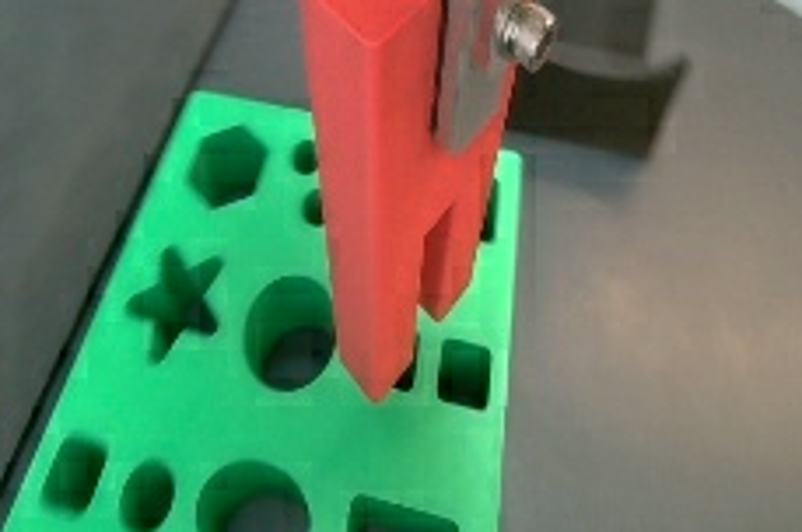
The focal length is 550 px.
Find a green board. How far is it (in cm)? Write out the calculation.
Position in the image: (204, 460)
Edges: (87, 336), (502, 421)
Apparent size = √((502 − 87)² + (421 − 336)²) = 424 px
Physical size ≈ 22.7 cm
Distance = focal length × physical size / apparent size = 550 × 22.7 / 424 = 29.4 cm
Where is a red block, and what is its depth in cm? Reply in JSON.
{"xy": [404, 215], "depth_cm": 15.5}
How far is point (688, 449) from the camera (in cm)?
31.6
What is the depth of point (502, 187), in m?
0.344
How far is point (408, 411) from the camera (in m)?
0.281
